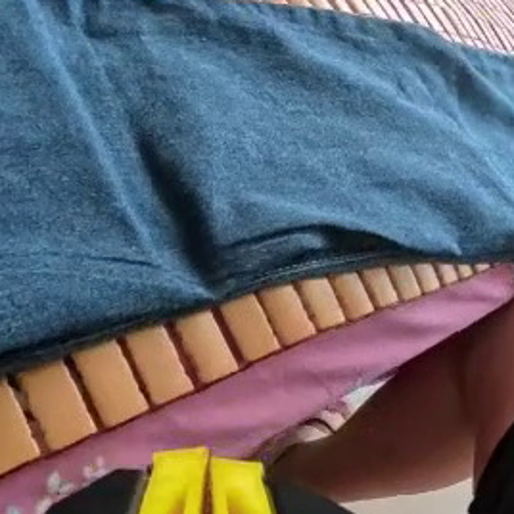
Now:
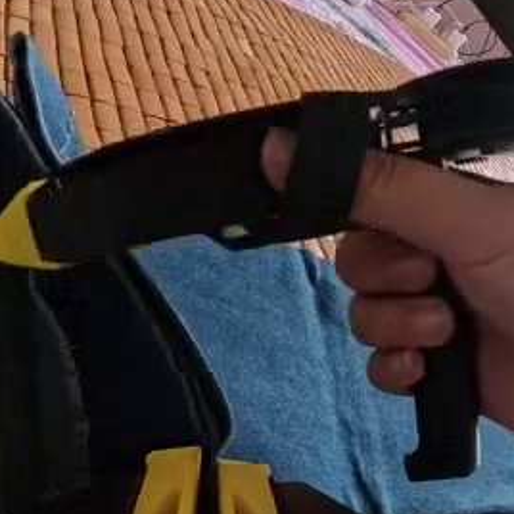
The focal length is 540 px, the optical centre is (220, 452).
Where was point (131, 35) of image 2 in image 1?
out of view
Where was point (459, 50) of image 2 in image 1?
out of view
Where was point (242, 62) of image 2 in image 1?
out of view
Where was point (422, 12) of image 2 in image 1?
out of view
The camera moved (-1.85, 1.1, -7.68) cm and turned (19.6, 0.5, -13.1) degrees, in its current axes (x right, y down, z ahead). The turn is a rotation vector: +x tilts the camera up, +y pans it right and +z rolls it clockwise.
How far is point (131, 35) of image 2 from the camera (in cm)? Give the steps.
Match in image 1: out of view, so can't triangulate
Depth by eye: about 49.6 cm
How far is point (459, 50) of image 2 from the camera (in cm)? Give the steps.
Match in image 1: out of view, so can't triangulate
Depth by eye: about 127.3 cm
